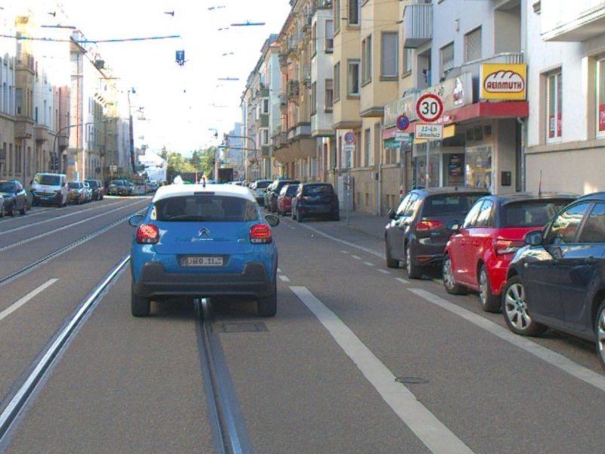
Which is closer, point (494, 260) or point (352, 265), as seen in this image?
point (494, 260)

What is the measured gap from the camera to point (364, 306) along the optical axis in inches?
610

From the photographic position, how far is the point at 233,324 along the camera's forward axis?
13367 mm

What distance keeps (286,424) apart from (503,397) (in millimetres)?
2007

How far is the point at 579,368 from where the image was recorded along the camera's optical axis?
10733mm

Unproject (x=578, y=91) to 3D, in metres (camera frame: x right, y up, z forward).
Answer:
(5.67, 2.65, 25.38)

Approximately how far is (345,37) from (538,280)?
46139 millimetres

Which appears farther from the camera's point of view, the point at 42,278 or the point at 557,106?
the point at 557,106

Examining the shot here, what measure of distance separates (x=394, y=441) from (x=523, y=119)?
22.3 m

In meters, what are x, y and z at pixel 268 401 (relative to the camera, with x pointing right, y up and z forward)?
(-0.24, -1.18, 8.72)

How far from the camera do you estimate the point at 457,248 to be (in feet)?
57.9

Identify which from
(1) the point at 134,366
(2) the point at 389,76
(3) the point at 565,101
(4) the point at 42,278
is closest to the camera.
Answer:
(1) the point at 134,366

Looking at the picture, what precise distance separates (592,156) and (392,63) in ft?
78.7

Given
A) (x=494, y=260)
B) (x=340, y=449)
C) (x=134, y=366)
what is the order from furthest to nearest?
(x=494, y=260) > (x=134, y=366) > (x=340, y=449)

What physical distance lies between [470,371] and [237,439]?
3.36 metres

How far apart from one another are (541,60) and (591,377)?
18.8 meters

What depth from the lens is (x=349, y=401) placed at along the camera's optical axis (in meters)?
8.74

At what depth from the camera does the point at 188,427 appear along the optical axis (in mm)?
7812

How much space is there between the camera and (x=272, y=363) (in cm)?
1044

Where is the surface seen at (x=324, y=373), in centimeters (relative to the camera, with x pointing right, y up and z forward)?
(18, -113, 1001)

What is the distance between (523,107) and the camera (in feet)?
94.8

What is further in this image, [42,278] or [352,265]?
[352,265]

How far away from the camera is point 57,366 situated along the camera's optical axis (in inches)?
406
